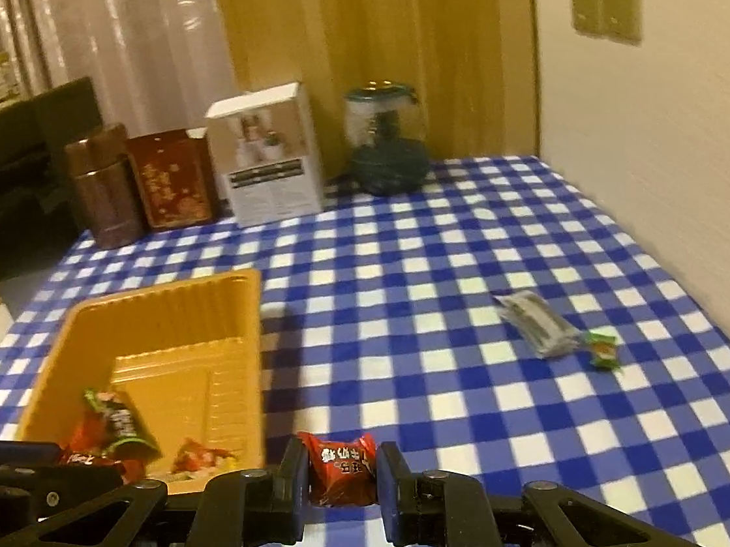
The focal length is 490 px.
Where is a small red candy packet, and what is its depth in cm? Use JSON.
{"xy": [341, 465], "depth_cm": 13.3}
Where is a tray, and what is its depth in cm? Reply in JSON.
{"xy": [83, 328], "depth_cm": 46.7}
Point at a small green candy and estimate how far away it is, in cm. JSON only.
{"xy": [603, 349], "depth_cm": 37.7}
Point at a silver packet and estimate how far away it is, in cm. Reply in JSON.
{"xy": [533, 319], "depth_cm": 41.4}
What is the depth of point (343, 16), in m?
0.645
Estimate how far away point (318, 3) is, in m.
0.630
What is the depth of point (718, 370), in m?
0.343
